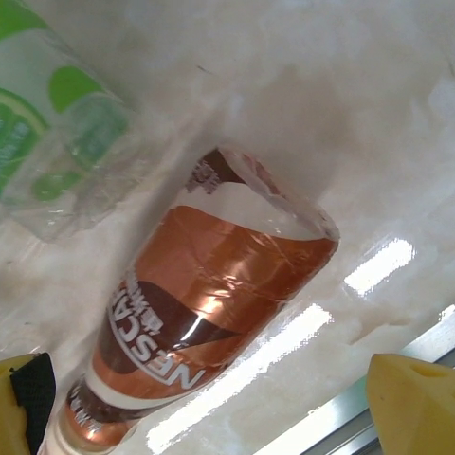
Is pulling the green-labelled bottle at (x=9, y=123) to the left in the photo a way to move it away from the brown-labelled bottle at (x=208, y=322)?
yes

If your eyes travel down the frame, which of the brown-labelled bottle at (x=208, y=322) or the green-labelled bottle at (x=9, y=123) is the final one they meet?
the brown-labelled bottle

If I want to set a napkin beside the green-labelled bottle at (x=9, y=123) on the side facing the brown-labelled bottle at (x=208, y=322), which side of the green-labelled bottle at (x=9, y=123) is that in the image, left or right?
right

